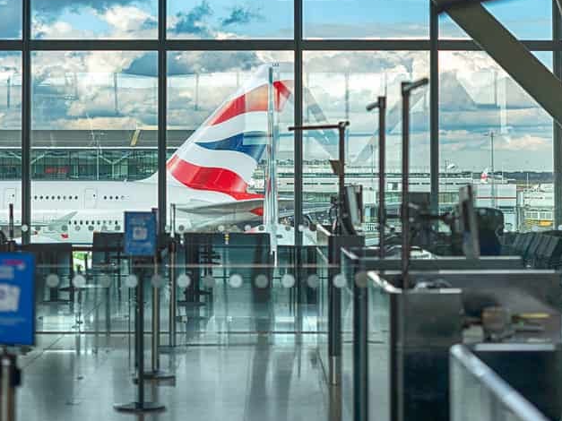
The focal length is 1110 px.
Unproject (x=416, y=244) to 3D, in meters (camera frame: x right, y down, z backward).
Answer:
(1.02, 0.26, -8.38)

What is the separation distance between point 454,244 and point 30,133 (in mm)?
7823

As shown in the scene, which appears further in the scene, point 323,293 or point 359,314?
point 323,293

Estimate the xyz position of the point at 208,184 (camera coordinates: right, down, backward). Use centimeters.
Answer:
(-81, -29, -1226)

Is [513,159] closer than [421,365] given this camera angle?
No

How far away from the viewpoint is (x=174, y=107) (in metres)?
12.2

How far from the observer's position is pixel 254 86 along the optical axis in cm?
1222

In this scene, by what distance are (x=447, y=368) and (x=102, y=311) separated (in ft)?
13.1

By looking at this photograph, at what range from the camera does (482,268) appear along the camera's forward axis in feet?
18.2

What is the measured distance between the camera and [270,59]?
1216cm

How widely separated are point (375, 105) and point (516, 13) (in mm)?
7165

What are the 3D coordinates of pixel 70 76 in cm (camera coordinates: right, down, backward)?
(-234, -149, -1222)

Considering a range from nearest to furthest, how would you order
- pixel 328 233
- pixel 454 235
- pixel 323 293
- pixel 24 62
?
pixel 454 235 → pixel 323 293 → pixel 328 233 → pixel 24 62

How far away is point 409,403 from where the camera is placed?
14.0ft

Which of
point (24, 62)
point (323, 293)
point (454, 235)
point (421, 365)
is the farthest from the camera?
point (24, 62)

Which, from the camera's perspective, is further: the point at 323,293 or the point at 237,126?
the point at 237,126

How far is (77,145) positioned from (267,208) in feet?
7.30

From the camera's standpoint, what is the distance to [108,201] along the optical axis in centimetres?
1229

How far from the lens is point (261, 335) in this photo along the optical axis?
316 inches

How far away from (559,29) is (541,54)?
33 cm

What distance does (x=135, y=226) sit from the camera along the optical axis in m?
7.25

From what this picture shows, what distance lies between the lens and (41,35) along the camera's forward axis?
478 inches

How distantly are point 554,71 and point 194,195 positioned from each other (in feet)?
13.8
